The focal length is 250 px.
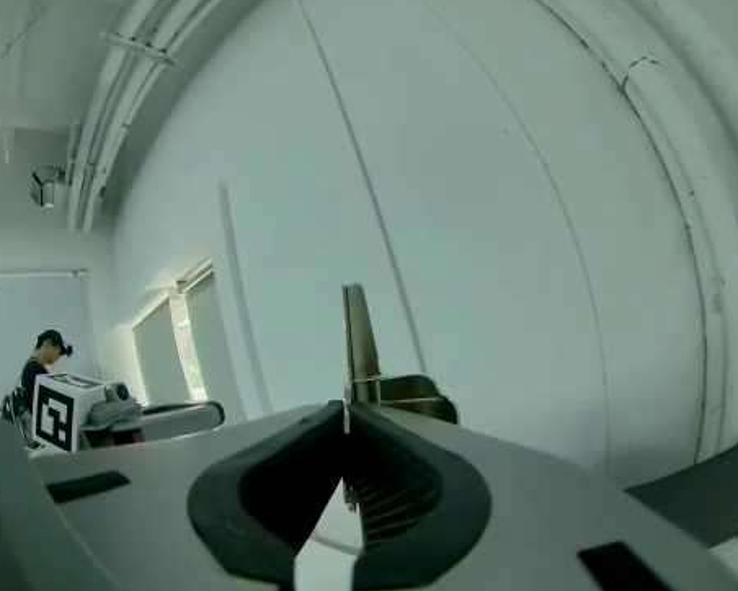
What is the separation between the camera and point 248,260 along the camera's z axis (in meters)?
0.667

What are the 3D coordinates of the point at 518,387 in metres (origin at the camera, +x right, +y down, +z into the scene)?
(0.261, 0.162, 0.392)

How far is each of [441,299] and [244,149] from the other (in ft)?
2.481

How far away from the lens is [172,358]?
137.9 centimetres

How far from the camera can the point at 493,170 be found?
0.385 metres

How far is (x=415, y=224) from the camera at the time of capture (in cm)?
45.5

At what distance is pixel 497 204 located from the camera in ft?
1.278

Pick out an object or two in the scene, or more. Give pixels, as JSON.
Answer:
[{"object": "person", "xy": [46, 351]}]

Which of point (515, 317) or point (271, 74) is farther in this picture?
point (271, 74)

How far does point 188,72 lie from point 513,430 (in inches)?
83.16

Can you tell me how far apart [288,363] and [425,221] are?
48.4cm

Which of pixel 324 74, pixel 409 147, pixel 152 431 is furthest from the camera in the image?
pixel 324 74

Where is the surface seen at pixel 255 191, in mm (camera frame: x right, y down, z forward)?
(-332, -306, 644)

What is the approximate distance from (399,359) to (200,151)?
111.2 cm

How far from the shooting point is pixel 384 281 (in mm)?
489

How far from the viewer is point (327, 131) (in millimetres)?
525

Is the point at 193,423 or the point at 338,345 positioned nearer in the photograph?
the point at 193,423

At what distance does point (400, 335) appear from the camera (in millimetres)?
481
